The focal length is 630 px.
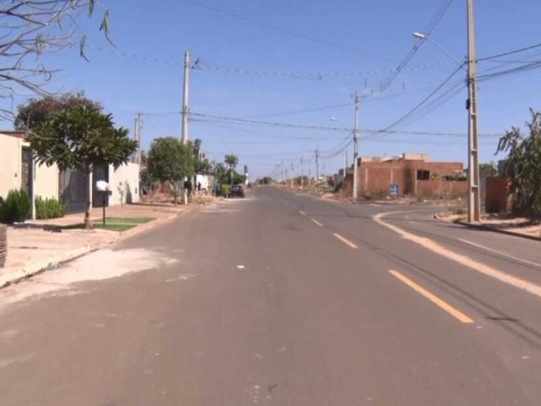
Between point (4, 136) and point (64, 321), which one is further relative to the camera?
point (4, 136)

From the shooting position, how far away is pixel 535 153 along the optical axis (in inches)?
935

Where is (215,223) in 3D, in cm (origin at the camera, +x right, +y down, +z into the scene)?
(-228, 87, 2665)

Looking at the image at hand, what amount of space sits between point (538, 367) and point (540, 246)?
46.3 feet

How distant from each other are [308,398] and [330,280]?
19.7ft

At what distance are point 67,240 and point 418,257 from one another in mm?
9593

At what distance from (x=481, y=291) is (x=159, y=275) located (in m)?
5.81

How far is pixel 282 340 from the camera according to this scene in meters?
6.93

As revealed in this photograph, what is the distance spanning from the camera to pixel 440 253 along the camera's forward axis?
618 inches

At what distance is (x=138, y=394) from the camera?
5291mm

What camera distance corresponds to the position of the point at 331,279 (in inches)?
441

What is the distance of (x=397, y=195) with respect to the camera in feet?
223

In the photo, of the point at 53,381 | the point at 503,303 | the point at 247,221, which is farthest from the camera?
the point at 247,221

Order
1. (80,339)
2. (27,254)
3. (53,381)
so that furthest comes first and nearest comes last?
(27,254) > (80,339) > (53,381)

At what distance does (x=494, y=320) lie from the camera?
7.78 meters

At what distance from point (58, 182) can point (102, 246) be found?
12.1 m

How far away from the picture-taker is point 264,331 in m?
7.32

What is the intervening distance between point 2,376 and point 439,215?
3257 cm

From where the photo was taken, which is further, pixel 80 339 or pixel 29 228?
pixel 29 228

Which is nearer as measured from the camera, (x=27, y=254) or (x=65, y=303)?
(x=65, y=303)

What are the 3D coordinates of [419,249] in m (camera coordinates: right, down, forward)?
(3.96, 1.22, 16.58)

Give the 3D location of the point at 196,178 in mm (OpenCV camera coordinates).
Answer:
(-8294, -2779, 72325)

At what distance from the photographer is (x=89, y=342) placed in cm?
705
